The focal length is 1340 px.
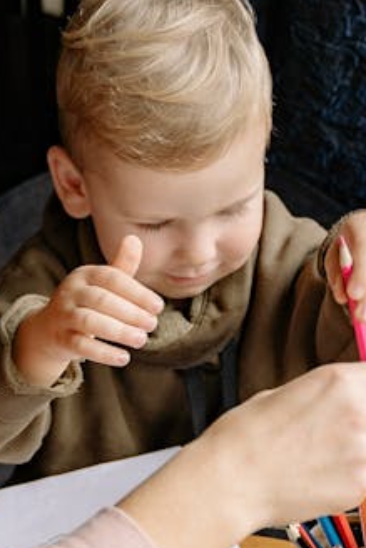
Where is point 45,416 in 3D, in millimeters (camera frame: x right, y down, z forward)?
(-131, 136, 1269)

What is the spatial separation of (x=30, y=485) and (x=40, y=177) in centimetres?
43

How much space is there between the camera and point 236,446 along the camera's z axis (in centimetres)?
80

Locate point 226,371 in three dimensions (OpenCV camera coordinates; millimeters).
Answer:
(46, 103, 1410)

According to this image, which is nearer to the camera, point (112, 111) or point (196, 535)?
point (196, 535)

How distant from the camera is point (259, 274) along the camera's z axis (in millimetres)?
1363

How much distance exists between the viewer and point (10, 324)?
1.13 metres

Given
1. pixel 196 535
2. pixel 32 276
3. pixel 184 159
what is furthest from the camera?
pixel 32 276

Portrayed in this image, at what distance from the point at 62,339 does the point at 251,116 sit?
0.90 feet

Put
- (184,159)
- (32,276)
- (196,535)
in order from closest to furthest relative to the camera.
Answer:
(196,535) < (184,159) < (32,276)

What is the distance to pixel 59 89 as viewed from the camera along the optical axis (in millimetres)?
1235

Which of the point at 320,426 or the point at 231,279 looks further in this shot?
the point at 231,279

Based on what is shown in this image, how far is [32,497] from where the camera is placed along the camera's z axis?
1.16 meters

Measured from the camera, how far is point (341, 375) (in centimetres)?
84

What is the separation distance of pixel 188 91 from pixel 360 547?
40cm

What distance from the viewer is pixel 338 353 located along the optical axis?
131 centimetres

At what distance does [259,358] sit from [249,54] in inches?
13.9

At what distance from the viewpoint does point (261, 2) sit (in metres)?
1.69

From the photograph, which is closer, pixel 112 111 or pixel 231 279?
pixel 112 111

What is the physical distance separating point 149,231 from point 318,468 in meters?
0.43

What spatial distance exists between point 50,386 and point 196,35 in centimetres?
32

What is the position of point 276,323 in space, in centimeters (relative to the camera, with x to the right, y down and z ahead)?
(10, 5, 138)

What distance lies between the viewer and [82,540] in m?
0.74
